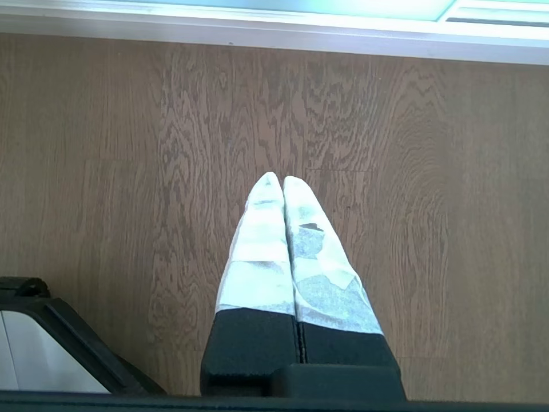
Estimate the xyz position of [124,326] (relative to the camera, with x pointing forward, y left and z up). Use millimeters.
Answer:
(610, 258, -206)

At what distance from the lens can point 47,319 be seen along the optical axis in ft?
1.35

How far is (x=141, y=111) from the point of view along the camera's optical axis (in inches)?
25.34

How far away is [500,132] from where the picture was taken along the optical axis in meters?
0.71

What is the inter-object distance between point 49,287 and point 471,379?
2.472 ft

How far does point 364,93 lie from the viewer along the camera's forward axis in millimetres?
687

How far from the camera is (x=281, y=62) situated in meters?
0.68

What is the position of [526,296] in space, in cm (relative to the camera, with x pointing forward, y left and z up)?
(69.4, -45.3, -16.3)

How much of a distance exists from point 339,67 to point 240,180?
279 mm

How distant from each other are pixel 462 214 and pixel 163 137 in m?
0.55

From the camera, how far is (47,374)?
1.346ft

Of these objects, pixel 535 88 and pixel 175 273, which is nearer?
pixel 175 273

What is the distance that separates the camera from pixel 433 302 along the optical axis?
2.201 ft

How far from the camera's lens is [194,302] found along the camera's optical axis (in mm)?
626

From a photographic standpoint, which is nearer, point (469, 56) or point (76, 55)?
point (76, 55)

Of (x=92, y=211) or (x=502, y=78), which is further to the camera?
(x=502, y=78)

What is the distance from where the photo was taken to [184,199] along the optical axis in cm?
63.8

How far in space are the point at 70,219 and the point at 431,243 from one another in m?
0.64

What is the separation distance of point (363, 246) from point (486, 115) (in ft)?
1.10

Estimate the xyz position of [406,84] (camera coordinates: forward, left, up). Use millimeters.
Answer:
(696, -240, 223)

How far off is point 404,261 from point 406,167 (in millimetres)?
167
